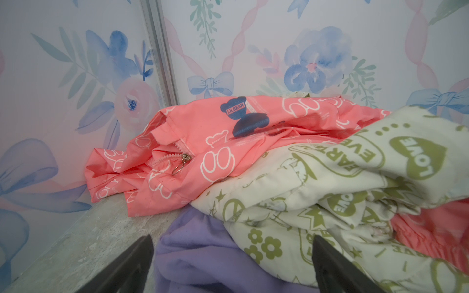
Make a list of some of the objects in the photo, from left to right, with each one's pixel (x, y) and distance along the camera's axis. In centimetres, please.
1. pink jacket: [184, 150], 21.2 cm
2. purple garment: [196, 253], 14.7 cm
3. green patterned garment: [347, 193], 12.5 cm

